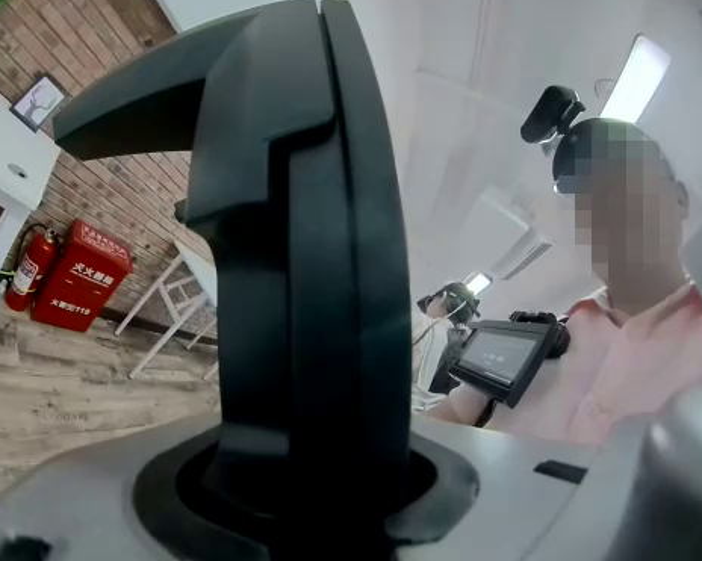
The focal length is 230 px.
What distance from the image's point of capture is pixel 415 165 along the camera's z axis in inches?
95.79

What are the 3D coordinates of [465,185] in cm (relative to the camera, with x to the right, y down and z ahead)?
(118.2, -96.2, 222.6)

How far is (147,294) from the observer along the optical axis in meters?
1.023

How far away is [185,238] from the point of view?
3.894 feet

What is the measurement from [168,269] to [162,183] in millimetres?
501

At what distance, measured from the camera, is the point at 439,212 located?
268.2 cm

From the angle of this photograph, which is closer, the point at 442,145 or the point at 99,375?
the point at 99,375

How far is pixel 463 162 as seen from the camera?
2068 mm

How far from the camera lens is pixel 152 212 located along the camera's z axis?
91.7cm

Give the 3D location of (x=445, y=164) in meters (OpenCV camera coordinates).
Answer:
(0.988, -1.172, 2.207)

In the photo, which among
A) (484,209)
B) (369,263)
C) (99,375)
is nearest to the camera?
(369,263)

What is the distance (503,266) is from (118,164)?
10.265 ft

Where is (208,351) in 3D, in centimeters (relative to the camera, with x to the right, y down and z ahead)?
(-139.0, 70.7, 189.5)

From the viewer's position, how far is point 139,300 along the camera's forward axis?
1.112m

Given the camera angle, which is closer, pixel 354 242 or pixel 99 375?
pixel 354 242

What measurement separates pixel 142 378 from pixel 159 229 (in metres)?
0.927

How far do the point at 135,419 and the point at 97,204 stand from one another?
1.106 m

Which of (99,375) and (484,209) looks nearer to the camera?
(99,375)

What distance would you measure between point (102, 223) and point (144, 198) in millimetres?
255

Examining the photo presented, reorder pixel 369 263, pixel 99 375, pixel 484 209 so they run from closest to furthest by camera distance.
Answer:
pixel 369 263 → pixel 99 375 → pixel 484 209

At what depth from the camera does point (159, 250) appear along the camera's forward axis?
3.523 feet

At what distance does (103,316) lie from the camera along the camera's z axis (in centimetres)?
91.8

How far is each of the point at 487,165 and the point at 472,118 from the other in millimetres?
437
